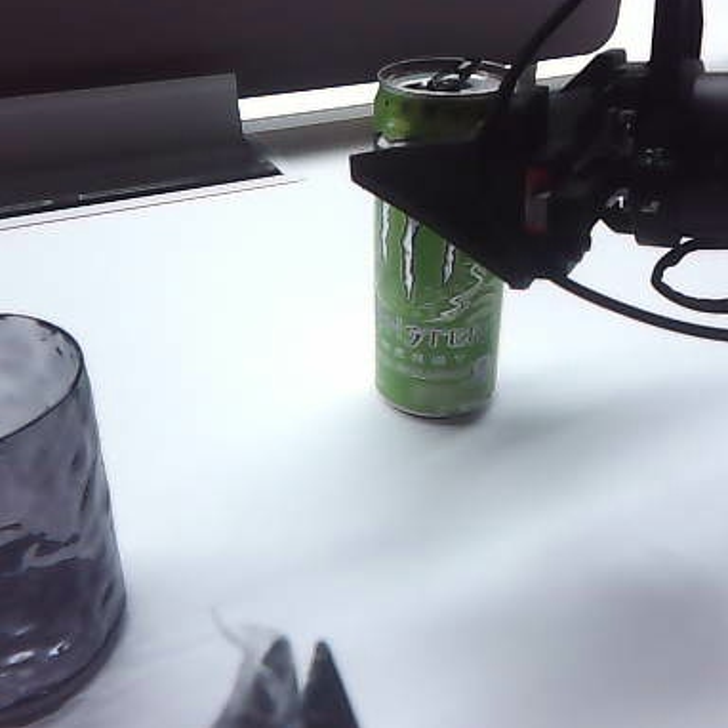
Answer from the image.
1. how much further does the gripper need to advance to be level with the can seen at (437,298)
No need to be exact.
Along the tool axis, the can seen at (437,298) sits beyond the tool tip by 25 centimeters.
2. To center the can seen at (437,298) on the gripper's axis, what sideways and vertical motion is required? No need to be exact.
The in-plane displacement from the gripper axis to the can seen at (437,298) amounts to 3 centimeters to the right and 8 centimeters down.
